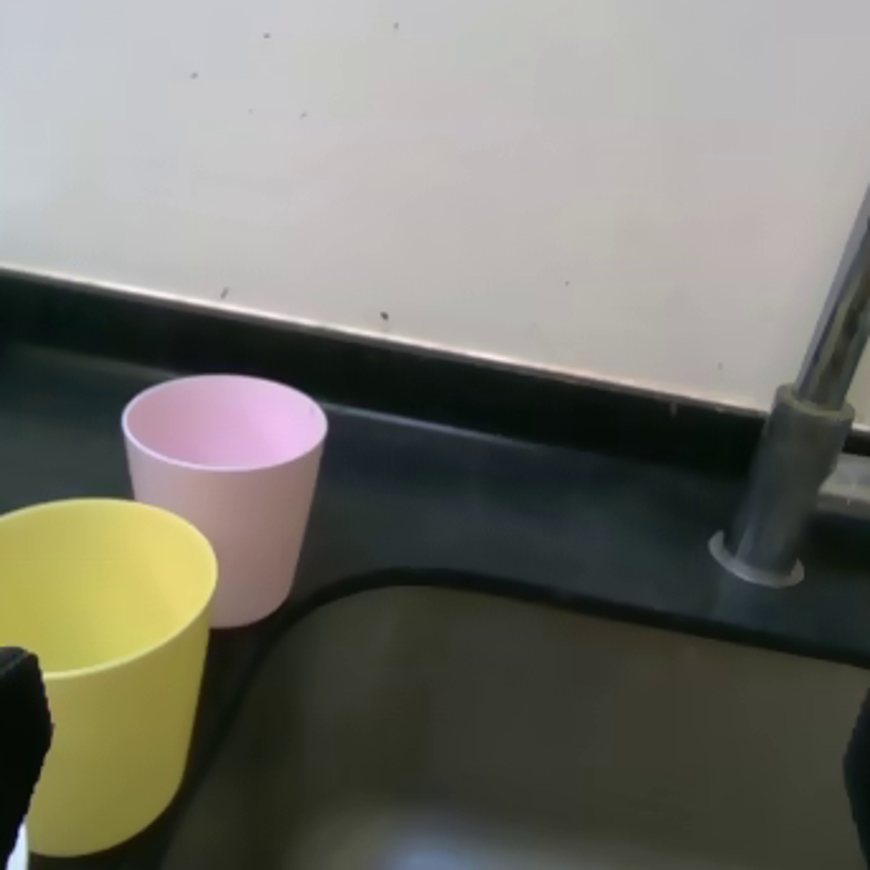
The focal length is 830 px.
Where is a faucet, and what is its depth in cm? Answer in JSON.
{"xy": [810, 480], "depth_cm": 39.4}
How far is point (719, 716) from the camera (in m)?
0.370
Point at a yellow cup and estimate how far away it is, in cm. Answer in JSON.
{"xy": [77, 579], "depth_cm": 26.3}
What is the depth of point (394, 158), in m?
0.465
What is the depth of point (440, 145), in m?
0.459
